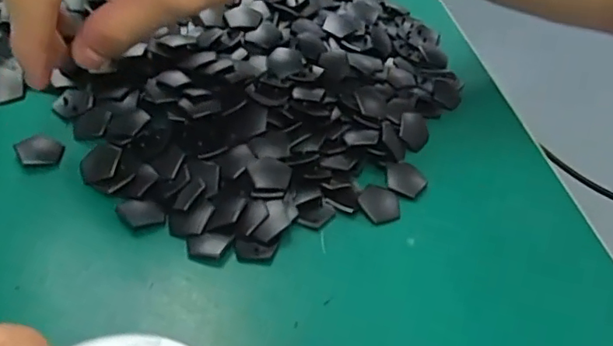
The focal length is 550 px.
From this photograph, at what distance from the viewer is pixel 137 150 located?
0.784 feet

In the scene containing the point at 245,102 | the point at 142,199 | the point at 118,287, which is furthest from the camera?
the point at 245,102

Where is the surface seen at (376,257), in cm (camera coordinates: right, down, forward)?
(3.0, 3.6, 23.1)

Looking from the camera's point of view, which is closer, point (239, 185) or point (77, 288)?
point (77, 288)

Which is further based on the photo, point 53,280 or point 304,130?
point 304,130

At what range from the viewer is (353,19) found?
314mm

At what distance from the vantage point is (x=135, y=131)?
244 mm

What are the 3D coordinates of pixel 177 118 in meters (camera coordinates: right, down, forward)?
(-0.058, -0.024, 0.246)

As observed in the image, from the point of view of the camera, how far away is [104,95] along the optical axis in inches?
10.34

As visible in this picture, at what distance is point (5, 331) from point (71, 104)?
168 millimetres

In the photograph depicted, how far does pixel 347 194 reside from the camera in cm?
23.4

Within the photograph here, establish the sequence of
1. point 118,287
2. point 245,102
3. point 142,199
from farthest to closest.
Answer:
point 245,102 → point 142,199 → point 118,287

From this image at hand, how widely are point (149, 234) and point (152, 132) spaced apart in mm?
52

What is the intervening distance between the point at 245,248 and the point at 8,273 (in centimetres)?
10.5

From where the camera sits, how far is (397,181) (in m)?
0.246

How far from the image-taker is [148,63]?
26.3cm

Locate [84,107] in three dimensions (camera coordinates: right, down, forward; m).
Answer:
(-0.104, -0.031, 0.256)

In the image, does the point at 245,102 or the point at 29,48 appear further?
the point at 245,102

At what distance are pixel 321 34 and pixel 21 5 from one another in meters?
0.150

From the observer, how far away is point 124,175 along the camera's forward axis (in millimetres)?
226

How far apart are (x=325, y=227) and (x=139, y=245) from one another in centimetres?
7.4

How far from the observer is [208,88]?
0.814 ft

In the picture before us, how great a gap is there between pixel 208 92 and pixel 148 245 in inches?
3.01
